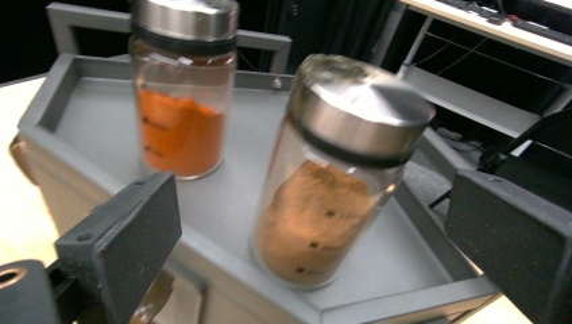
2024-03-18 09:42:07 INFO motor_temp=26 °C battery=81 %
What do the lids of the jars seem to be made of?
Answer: The lids seem to be made of shiny metal.
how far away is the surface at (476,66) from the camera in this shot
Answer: 208.7 centimeters
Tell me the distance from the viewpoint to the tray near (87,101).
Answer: 24.6 centimeters
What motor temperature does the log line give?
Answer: 26 °C
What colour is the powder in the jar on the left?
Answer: The powder in the left jar is bright orange.
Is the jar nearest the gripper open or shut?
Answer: Shut, with its lid on.
